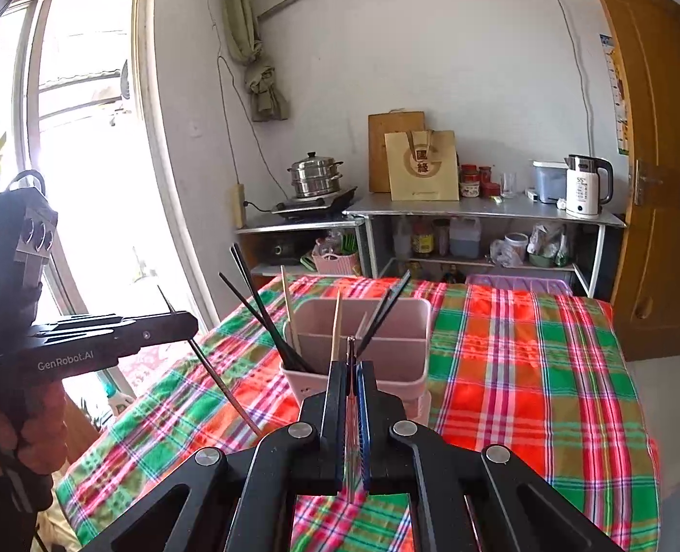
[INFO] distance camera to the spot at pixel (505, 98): 111.7 cm
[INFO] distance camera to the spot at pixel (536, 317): 43.9 cm
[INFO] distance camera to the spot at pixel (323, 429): 7.7 cm
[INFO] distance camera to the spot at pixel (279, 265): 162.2 cm
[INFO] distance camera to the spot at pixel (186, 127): 118.4 cm
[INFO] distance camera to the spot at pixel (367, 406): 8.6 cm
